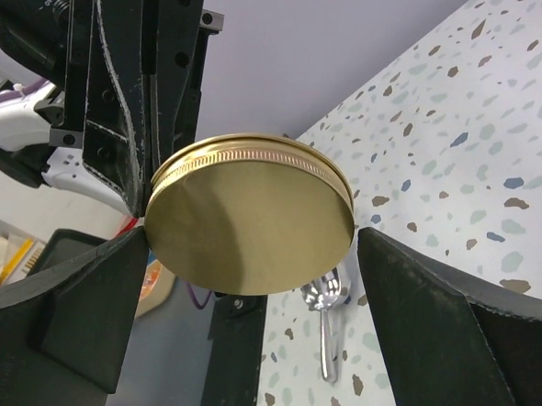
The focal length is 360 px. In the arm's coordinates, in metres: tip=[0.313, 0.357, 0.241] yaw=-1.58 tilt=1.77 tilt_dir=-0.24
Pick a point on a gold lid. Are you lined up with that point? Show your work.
Gold lid: at (248, 217)
Spot straight below the gripper: (251, 234)
Gap right in the picture ≈ 0.012 m
Gap up in the picture ≈ -0.012 m (measured in the arm's xy plane; from this camera angle, the point appears above the landing spot)
Picture right, in the arm's axes = (cos(yaw), sin(yaw)) = (cos(-1.58), sin(-1.58)) = (-0.009, -1.000)
Picture up, in the arm's axes = (-sin(yaw), cos(yaw)) = (1.000, -0.009)
Move = gap right × picture right + gap up × picture up = 0.012 × (-0.009, -1.000) + (-0.012) × (1.000, -0.009) = (-0.012, -0.012) m
Goal = tip + move = (0.313, 0.357) + (-0.012, -0.012) = (0.301, 0.345) m
Length of the move = √((-0.012)² + (-0.012)²) = 0.017 m
Lined up (within 0.02 m)? 0.017 < 0.02, so yes
